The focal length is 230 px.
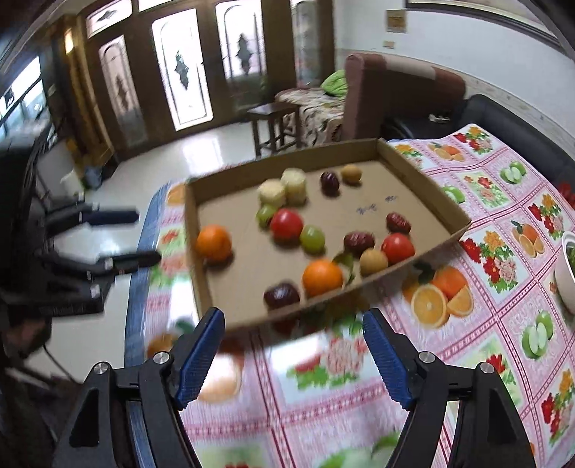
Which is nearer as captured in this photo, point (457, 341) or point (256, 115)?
point (457, 341)

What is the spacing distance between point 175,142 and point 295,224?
121.47 inches

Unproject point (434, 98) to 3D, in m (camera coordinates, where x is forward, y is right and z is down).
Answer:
(1.129, 0.977, -0.936)

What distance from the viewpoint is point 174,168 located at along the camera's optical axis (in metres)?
2.149

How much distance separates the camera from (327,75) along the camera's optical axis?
2.730 m

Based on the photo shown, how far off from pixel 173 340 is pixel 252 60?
10.369 feet

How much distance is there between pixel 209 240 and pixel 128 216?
0.286 feet

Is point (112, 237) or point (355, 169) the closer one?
point (355, 169)

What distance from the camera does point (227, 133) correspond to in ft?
8.532

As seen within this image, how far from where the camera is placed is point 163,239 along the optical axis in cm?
25.5

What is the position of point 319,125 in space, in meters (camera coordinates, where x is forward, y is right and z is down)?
(1.647, 0.242, -0.844)

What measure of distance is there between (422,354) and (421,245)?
0.632 ft

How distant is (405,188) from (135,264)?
333 millimetres

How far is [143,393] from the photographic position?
4.8cm

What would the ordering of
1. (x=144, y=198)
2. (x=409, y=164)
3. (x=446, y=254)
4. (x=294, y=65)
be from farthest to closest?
(x=294, y=65)
(x=144, y=198)
(x=409, y=164)
(x=446, y=254)

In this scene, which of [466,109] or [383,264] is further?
[466,109]

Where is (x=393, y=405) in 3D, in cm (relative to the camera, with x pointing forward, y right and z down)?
(12.9, 8.2, 13.1)

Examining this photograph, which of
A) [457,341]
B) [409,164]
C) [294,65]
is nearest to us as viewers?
[457,341]

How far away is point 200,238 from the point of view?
213 mm

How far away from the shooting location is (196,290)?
16.8 cm

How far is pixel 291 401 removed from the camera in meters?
0.140

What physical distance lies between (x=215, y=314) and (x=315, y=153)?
10.99 inches

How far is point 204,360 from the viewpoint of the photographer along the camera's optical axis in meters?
0.079
